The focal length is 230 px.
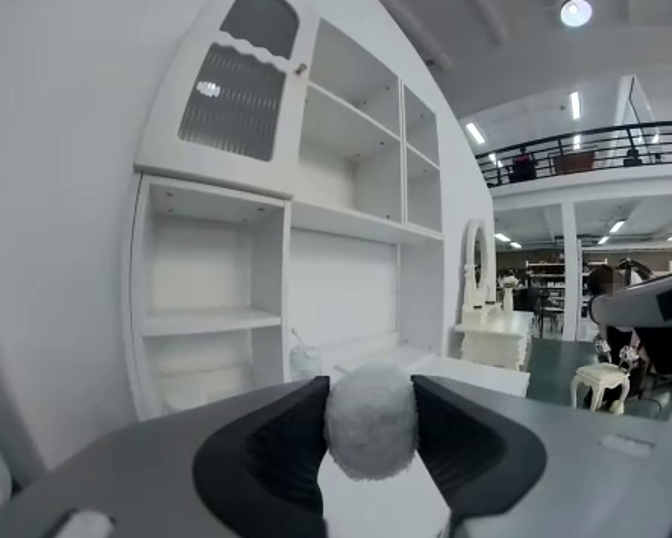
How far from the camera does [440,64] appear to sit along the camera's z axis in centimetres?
346.6

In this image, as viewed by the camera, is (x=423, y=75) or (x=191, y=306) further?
(x=423, y=75)

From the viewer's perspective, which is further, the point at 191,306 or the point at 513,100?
the point at 513,100

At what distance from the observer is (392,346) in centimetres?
100.2

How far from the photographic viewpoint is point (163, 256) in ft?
1.707

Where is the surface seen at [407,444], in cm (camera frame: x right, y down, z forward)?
(2.7, 7.3, 7.7)

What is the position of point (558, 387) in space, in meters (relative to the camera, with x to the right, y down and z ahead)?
(2.189, 1.211, 1.493)

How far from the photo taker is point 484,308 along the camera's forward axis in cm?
154.1

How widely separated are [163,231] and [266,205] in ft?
1.009

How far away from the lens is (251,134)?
39.9 cm

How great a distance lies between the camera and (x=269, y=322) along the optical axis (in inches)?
17.46

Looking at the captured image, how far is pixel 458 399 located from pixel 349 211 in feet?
1.759

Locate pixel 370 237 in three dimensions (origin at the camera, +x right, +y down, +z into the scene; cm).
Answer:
(13.4, -12.5, 87.3)

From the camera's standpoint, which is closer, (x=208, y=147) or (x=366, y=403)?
(x=366, y=403)

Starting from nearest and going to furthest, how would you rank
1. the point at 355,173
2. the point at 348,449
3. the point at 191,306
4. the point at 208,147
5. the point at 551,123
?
the point at 348,449, the point at 208,147, the point at 191,306, the point at 355,173, the point at 551,123

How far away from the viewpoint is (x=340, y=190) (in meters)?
0.853

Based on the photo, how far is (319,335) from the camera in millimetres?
791

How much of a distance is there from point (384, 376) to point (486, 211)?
255.0cm

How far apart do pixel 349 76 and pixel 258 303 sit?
891mm

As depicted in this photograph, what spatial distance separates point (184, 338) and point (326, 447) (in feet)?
1.985

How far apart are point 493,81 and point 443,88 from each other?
42.17 inches

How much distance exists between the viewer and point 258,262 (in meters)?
0.579

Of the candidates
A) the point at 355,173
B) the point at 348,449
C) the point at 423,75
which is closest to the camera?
the point at 348,449
